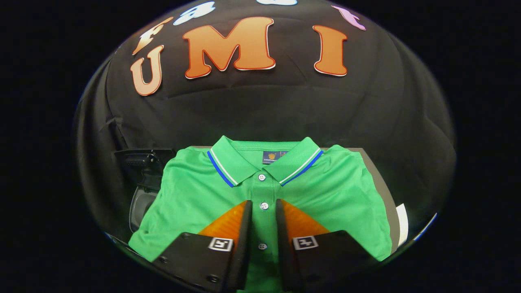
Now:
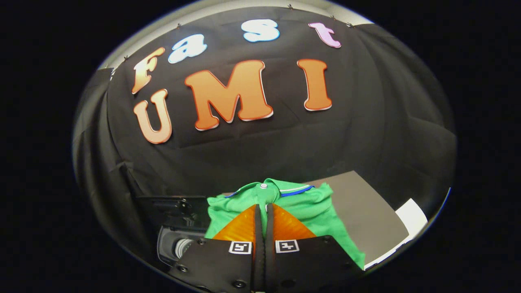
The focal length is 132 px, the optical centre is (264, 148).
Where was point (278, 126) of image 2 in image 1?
[279, 82]
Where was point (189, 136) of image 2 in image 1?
[178, 86]
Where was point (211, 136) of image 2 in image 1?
[201, 86]
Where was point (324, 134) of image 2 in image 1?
[330, 102]
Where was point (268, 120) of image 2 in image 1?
[269, 74]
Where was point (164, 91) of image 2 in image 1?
[161, 46]
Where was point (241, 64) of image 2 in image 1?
[246, 19]
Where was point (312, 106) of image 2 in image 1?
[323, 68]
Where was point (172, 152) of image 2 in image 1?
[160, 103]
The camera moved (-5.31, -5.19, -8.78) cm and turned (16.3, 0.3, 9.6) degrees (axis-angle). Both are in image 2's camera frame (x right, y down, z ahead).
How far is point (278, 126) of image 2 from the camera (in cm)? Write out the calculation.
Same point in image 1: (279, 82)
Lens distortion: too large to triangulate
Depth by eye ≈ 62.3 cm
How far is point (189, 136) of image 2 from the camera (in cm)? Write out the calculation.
Same point in image 1: (178, 86)
Lens distortion: too large to triangulate
Depth by eye ≈ 60.6 cm
